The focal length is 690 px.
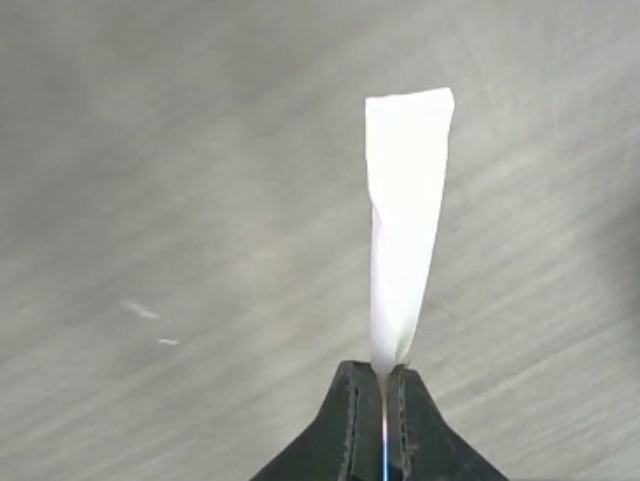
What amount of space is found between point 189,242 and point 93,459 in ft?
0.398

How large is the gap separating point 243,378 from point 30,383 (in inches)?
3.69

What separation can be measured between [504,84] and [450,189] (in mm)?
44

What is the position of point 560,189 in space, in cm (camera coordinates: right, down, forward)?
(9.4, -2.0, 26.4)

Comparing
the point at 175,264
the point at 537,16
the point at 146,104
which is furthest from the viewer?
the point at 175,264

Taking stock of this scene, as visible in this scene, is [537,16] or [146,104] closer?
[537,16]

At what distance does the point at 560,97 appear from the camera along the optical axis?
0.825 feet

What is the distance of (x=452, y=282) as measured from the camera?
0.921 feet

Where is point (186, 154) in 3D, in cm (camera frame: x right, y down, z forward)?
(-5.0, -3.2, 27.0)

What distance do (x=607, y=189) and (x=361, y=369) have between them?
173 mm

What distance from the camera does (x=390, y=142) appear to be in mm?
118

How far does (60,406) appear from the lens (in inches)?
12.40

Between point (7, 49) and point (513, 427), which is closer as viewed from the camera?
point (7, 49)

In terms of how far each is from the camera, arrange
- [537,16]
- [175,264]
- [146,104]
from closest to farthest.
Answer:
[537,16] → [146,104] → [175,264]

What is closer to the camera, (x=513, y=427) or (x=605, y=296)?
(x=605, y=296)

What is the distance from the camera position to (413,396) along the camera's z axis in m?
0.115

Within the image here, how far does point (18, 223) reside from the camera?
285mm

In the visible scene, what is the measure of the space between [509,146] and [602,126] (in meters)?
0.036

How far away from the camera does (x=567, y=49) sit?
24.6 centimetres

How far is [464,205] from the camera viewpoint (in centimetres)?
26.9

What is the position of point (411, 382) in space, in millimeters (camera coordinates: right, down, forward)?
(17, 26, 123)

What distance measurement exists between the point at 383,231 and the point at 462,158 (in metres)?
0.146

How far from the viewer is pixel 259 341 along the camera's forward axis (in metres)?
0.296
